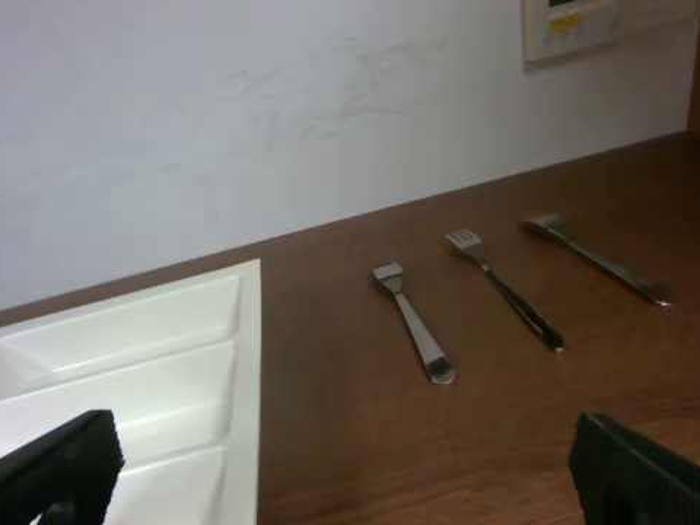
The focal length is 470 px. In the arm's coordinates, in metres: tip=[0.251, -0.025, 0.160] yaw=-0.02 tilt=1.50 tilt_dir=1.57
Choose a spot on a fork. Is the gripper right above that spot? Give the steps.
Fork: at (463, 238)
Spot straight below the gripper: below the image
Error right in the image ≈ 0.093 m
Error up in the image ≈ 0.388 m
Image right, in the arm's axes = (cos(yaw), sin(yaw)) = (cos(-0.02), sin(-0.02)) = (1.000, -0.020)
Image up, in the arm's axes = (-sin(yaw), cos(yaw)) = (0.020, 1.000)
Move = error right · image right + error up · image up = 0.093 · (1.000, -0.020) + 0.388 · (0.020, 1.000) = (0.101, 0.386) m
New position = tip + move = (0.251, -0.025) + (0.101, 0.386) = (0.352, 0.361) m
Length of the move = √(0.101² + 0.386²) = 0.399 m
Lined up (within 0.02 m)? 0.399 ≥ 0.02, so no
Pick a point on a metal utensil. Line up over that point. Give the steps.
Metal utensil: at (388, 274)
Spot straight below the gripper: below the image
Error right in the image ≈ 0.010 m
Error up in the image ≈ 0.339 m
Image right, in the arm's axes = (cos(yaw), sin(yaw)) = (cos(-0.02), sin(-0.02)) = (1.000, -0.020)
Image up, in the arm's axes = (-sin(yaw), cos(yaw)) = (0.020, 1.000)
Move = error right · image right + error up · image up = 0.010 · (1.000, -0.020) + 0.339 · (0.020, 1.000) = (0.017, 0.339) m
New position = tip + move = (0.251, -0.025) + (0.017, 0.339) = (0.268, 0.314) m
Length of the move = √(0.017² + 0.339²) = 0.339 m
Lined up to begin with (within 0.02 m)? 0.339 ≥ 0.02, so no
